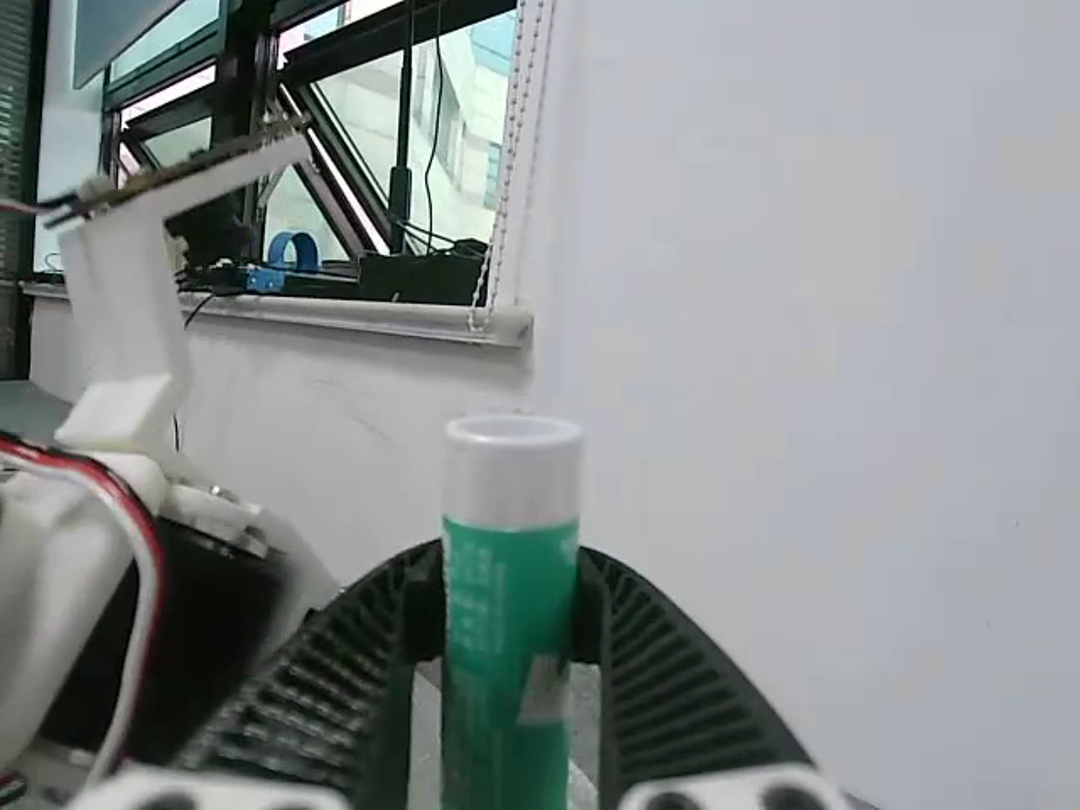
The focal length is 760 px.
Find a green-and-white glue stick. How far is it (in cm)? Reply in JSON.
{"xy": [512, 485], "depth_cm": 11.5}
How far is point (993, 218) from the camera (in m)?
0.416
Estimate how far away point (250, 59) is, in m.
1.456
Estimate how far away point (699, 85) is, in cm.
56.4
